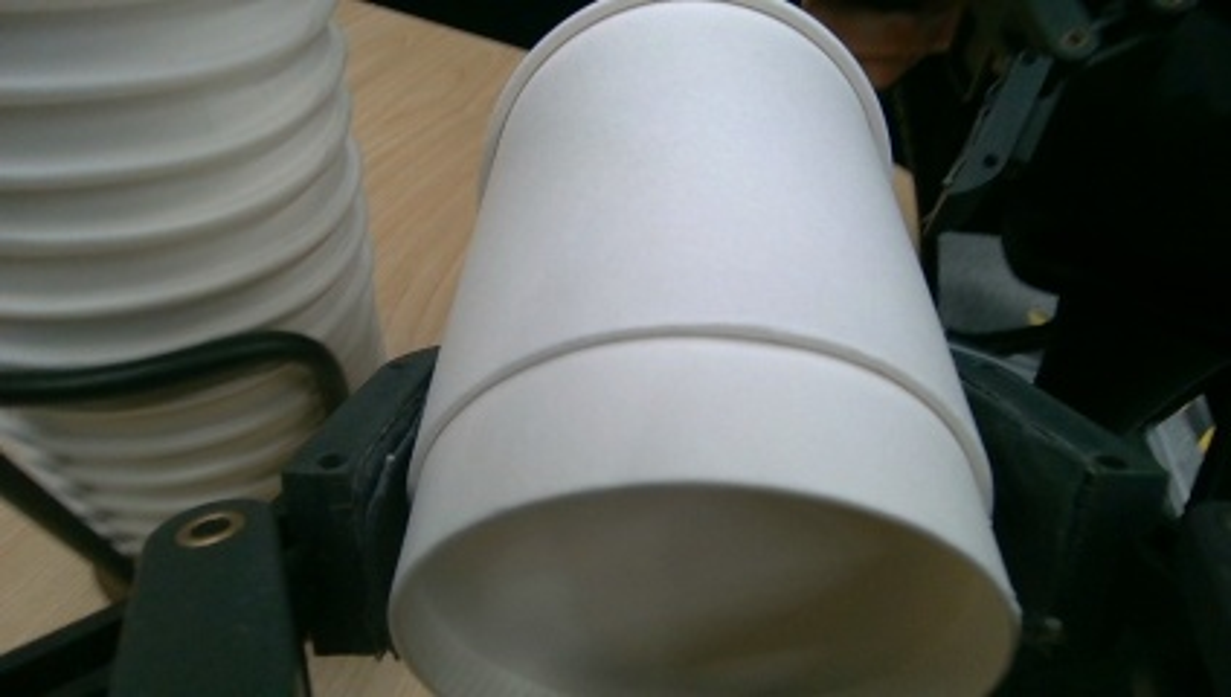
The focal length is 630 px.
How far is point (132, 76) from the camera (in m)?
0.087
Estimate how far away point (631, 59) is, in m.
0.088
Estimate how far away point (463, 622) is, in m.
0.077
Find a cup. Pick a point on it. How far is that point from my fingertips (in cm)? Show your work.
Where the fingertips would meet: at (669, 390), depth ≈ 11.4 cm
Cup: at (680, 288), depth ≈ 6.2 cm
Forward = object depth - fingertip depth = 6.2 - 11.4 = -5.2 cm
Right of the fingertips ≈ -0.3 cm
Down from the fingertips ≈ -1.3 cm
Total distance = sqrt(forward^2 + right^2 + down^2) = sqrt((-5.2)^2 + (-0.3)^2 + (-1.3)^2) = 5.4 cm
